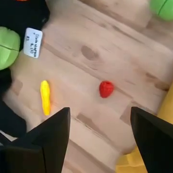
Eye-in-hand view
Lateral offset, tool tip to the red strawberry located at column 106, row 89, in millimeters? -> Just about 19 millimeters right.
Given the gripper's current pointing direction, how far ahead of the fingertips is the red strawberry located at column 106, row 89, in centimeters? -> Around 13.4 centimeters forward.
